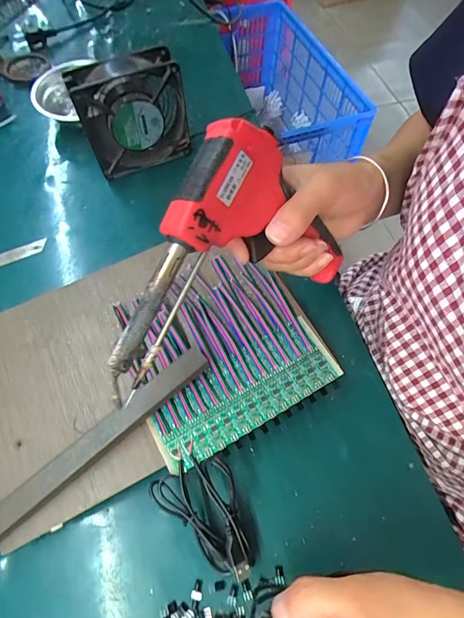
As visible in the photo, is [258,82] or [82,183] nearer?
[82,183]

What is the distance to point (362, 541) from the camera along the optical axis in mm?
294

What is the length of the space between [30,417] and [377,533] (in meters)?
0.302

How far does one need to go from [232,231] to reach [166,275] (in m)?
0.052

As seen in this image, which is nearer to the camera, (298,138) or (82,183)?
(82,183)

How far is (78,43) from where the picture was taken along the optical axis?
2.067 ft

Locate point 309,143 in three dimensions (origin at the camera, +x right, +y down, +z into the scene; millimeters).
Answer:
(206, -441, 984)

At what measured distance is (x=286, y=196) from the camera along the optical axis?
10.18 inches

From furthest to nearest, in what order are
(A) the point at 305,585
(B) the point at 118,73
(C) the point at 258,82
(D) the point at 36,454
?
(C) the point at 258,82
(B) the point at 118,73
(D) the point at 36,454
(A) the point at 305,585

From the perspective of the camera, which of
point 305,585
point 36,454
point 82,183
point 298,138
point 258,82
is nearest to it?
point 305,585

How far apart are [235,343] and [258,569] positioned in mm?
179

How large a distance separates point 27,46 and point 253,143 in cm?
56.9

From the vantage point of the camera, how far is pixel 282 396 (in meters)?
0.316

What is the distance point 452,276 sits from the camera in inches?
9.47

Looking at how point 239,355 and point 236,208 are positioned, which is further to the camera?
point 239,355

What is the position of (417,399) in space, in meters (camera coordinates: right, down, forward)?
(0.164, 0.080, 0.326)

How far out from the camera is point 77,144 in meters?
0.497

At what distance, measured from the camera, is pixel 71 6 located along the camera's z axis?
741 mm

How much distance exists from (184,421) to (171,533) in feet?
0.293

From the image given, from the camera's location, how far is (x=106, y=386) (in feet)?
1.065

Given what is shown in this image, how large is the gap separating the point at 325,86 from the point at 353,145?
0.800 feet

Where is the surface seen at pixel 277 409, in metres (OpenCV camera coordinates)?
(0.038, 0.085, 0.312)

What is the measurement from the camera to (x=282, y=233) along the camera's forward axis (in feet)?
0.799
